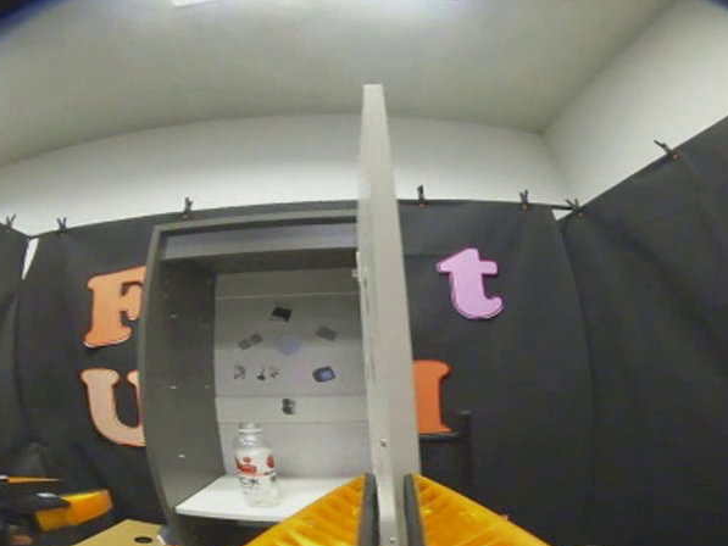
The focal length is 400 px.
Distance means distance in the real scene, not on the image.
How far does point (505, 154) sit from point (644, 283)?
1672 mm

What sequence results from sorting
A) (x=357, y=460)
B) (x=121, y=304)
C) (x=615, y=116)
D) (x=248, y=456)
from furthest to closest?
(x=615, y=116) > (x=121, y=304) > (x=357, y=460) > (x=248, y=456)

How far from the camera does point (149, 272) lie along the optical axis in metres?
0.622

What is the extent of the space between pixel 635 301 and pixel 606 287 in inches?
5.62

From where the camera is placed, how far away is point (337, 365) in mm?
912

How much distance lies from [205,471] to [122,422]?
0.537 meters

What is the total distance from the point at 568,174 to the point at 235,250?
2208 millimetres

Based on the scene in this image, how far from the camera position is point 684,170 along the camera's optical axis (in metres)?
0.840

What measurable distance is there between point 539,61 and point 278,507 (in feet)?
8.391

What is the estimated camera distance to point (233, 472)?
2.615 ft

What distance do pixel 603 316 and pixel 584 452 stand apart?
1.702 ft

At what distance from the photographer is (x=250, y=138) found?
2140 mm

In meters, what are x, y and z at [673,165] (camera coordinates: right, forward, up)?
(0.940, 0.883, 0.434)

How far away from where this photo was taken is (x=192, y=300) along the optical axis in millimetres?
805

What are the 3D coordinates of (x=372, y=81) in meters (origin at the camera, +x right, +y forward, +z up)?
(0.035, 2.043, 1.300)

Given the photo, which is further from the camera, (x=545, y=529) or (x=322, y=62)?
(x=322, y=62)

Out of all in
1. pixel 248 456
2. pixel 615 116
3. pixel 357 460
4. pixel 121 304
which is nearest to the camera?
pixel 248 456

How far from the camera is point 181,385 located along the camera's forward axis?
684 millimetres

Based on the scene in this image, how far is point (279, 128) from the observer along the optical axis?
2189 millimetres

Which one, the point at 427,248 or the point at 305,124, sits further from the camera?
the point at 305,124

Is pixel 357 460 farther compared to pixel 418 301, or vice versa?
pixel 418 301

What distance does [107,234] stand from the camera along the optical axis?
127.5 cm

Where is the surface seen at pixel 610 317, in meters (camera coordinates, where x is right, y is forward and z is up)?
(0.807, 1.084, -0.137)
